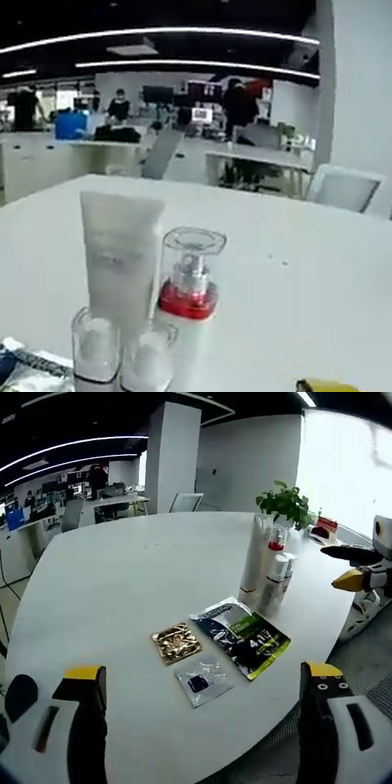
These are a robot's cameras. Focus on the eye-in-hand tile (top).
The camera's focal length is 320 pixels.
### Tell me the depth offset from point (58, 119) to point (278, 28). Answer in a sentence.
Point (278, 28) is farther by 1.65 m.

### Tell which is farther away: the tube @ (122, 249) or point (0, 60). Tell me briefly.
Point (0, 60).

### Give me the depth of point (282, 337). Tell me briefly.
Estimated at 0.37 m.

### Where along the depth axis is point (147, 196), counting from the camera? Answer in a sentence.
It's 0.98 m away.

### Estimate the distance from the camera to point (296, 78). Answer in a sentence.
I'd estimate 5.64 m.

